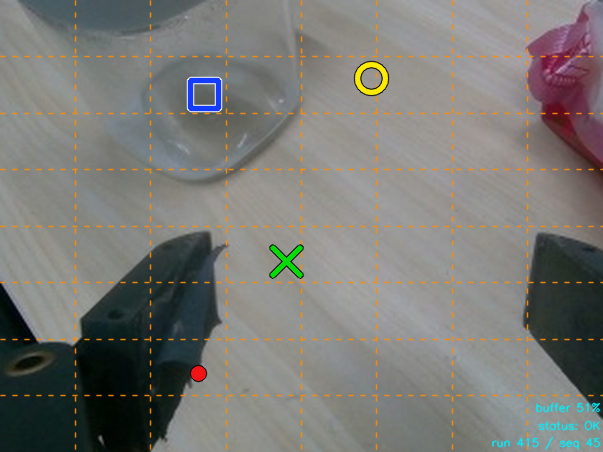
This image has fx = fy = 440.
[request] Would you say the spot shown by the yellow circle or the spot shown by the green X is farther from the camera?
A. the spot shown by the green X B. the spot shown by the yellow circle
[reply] B
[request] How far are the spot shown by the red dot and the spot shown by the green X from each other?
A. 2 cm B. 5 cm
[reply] B
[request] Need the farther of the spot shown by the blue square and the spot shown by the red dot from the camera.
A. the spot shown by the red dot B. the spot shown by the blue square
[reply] B
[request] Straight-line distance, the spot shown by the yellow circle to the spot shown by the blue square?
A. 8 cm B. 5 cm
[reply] A
